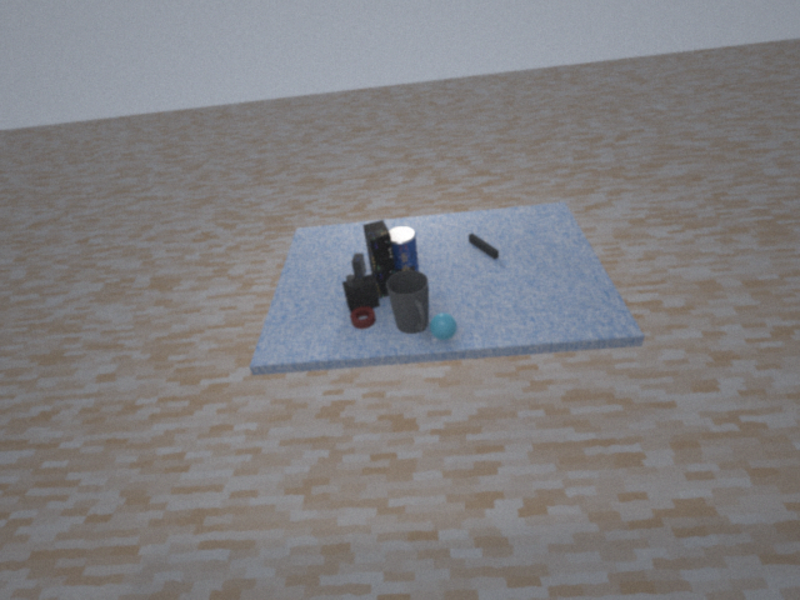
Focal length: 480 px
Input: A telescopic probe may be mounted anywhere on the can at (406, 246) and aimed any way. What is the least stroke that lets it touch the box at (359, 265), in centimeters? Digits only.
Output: 6
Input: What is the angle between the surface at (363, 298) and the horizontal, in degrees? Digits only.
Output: 90
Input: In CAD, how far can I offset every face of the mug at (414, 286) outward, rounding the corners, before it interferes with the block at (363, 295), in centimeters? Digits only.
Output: 6
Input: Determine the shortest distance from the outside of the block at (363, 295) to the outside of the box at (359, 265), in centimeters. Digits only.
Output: 8
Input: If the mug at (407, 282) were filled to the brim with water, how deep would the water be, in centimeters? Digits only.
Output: 11
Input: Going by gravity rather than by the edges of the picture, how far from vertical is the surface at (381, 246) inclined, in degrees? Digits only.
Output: 0
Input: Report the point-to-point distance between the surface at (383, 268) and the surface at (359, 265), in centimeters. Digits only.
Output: 11
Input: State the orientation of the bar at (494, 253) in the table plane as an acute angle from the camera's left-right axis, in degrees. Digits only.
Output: 61
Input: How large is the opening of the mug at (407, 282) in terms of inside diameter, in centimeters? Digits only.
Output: 8
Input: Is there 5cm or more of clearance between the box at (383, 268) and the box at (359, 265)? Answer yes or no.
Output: no
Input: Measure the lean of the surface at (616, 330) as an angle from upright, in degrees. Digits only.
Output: 89
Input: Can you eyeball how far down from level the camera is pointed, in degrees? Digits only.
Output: 38
